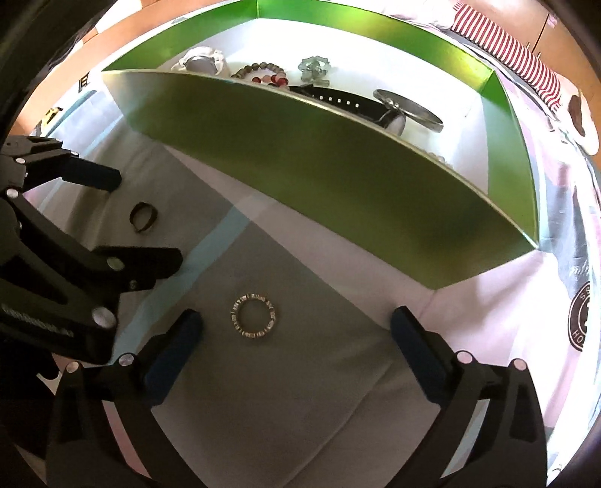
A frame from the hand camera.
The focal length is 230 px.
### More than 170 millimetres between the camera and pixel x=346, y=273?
no

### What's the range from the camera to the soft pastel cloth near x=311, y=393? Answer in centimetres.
9.3 centimetres

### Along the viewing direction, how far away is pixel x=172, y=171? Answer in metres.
0.135 metres

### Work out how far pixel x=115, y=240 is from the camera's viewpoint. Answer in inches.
4.7 inches

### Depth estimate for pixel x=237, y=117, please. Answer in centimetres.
7.9 centimetres

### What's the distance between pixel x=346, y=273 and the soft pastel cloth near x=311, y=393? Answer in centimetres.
6.3 centimetres

